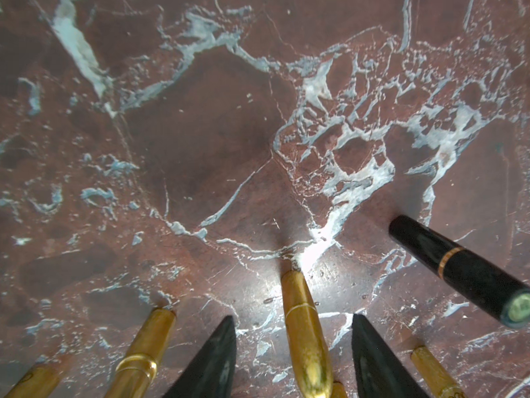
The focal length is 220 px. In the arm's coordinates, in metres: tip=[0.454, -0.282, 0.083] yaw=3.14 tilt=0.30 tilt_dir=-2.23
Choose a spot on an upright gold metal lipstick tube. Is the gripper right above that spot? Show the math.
Upright gold metal lipstick tube: pixel (307, 344)
Where the gripper would land: (277, 255)
Gap right in the picture ≈ 0.007 m
Gap up in the picture ≈ -0.016 m
Picture right, in the arm's axes = (cos(yaw), sin(yaw)) = (cos(3.14), sin(3.14)) = (-1.000, 0.002)
Picture up, in the arm's axes = (-sin(yaw), cos(yaw)) = (-0.002, -1.000)
Move = gap right × picture right + gap up × picture up = 0.007 × (-1.000, 0.002) + (-0.016) × (-0.002, -1.000) = (-0.007, 0.016) m
Goal = tip + move = (0.454, -0.282) + (-0.007, 0.016) = (0.447, -0.266) m
Length of the move = √((-0.007)² + 0.016²) = 0.017 m
Lined up (within 0.02 m)? 0.017 < 0.02, so yes
